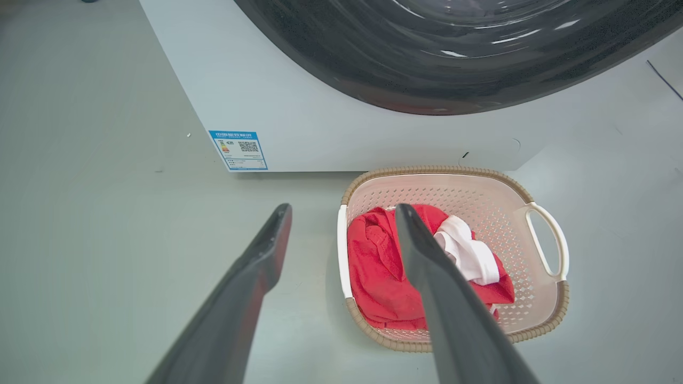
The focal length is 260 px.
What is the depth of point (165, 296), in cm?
39.9
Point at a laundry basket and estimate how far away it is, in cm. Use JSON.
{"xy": [475, 193], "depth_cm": 41.8}
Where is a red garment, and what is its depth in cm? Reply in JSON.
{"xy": [387, 297], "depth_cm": 36.4}
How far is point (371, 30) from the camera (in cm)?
25.1
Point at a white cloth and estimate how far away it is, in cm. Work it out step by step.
Location: (470, 254)
Opposite edges: (444, 221), (492, 282)
Size in the image = sqrt((492 - 444)**2 + (282 - 221)**2) = 78 px
True size ~ 11.4 cm
Distance = focal length * true size / size in the image = 260 * 11.4 / 78 = 38.0 cm
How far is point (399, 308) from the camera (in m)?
0.36
